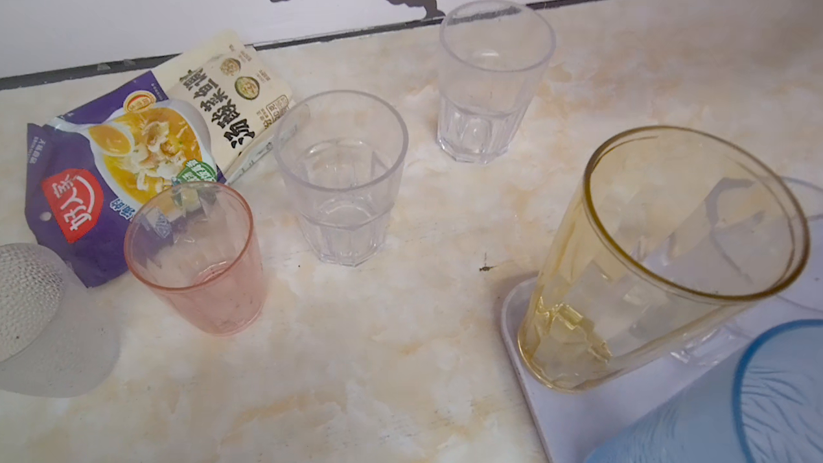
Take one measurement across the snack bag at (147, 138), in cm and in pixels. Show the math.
Physical size ~ 23.4 cm
Edge pixels: (34, 233), (253, 50)
Size in pixels = sqrt((253 - 34)**2 + (233 - 50)**2) = 285 px
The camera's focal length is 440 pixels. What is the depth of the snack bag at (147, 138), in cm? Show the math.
Depth = focal length * physical size / size in pixels = 440 * 23.4 / 285 = 36.1 cm
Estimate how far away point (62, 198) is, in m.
0.361
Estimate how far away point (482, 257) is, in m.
0.334
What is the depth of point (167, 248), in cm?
28.4
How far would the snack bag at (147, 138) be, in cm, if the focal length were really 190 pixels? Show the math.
Depth = focal length * physical size / size in pixels = 190 * 23.4 / 285 = 15.6 cm
